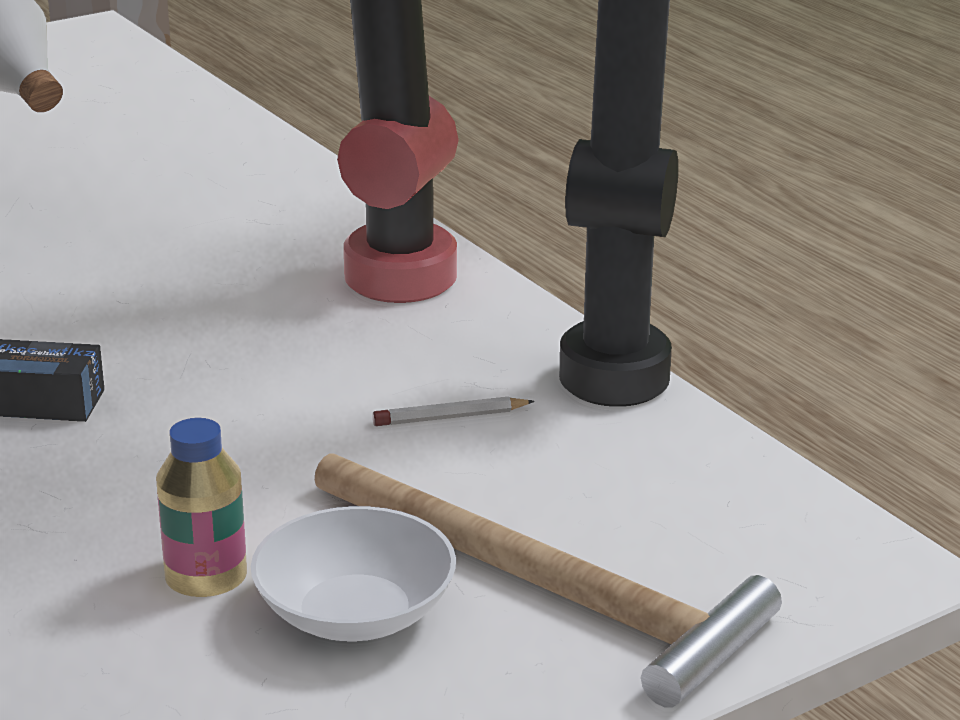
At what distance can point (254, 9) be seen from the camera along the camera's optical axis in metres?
4.27

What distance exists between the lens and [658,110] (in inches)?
51.09

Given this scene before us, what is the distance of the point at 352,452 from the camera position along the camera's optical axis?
4.320 ft

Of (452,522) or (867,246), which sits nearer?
(452,522)

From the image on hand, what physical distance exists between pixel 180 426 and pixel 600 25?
1.277ft

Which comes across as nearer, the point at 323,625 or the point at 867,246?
the point at 323,625

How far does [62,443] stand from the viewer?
1.33 meters

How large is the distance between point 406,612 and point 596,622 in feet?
0.40

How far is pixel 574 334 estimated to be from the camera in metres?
1.39

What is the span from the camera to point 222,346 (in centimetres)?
145.0

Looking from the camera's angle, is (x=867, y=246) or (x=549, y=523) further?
(x=867, y=246)

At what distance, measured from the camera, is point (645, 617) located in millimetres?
1122

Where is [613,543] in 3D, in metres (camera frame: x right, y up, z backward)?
(0.084, -0.116, -1.221)

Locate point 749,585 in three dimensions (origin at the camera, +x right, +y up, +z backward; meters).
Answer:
(0.158, -0.132, -1.135)

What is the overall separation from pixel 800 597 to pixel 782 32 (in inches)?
123.30

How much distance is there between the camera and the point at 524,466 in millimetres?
1302

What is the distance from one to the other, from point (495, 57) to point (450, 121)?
2.54 m
